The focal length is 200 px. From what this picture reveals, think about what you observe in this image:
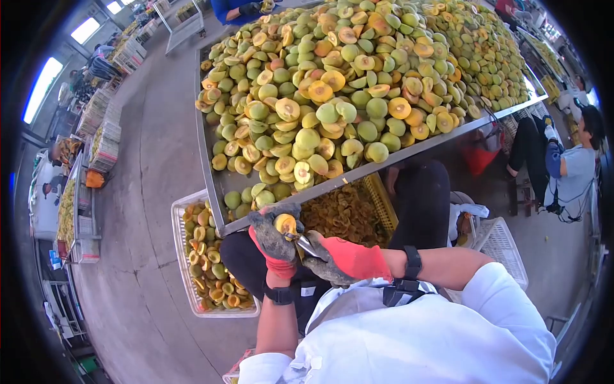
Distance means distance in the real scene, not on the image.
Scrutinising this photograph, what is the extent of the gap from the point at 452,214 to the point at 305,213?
1.920 ft

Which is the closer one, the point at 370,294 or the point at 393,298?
the point at 393,298

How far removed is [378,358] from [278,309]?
203 millimetres

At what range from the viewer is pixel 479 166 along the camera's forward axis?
32.60 inches

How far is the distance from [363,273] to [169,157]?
138.2 cm

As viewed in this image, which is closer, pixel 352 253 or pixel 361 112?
pixel 352 253

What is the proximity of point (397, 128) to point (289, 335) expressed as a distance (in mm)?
555

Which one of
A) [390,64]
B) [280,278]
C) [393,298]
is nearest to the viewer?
[393,298]

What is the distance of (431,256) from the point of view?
27.1 cm

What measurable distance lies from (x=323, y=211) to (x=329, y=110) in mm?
454

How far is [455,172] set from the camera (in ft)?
3.254

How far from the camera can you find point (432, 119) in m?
0.441

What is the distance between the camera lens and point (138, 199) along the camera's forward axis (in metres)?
1.058

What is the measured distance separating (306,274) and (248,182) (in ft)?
1.093

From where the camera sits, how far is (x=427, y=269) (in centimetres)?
25.9

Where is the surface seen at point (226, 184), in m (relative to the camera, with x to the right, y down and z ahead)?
(-0.276, -0.049, 0.582)

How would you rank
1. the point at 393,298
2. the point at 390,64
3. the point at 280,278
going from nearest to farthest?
1. the point at 393,298
2. the point at 280,278
3. the point at 390,64

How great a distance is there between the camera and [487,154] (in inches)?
28.28

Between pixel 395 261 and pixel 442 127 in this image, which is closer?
pixel 395 261

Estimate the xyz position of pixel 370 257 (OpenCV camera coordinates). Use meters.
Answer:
(0.085, 0.086, 0.277)

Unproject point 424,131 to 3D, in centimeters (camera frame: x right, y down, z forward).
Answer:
(31.6, -19.7, 47.1)

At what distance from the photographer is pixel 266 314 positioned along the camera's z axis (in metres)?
0.312

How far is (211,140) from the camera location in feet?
1.995
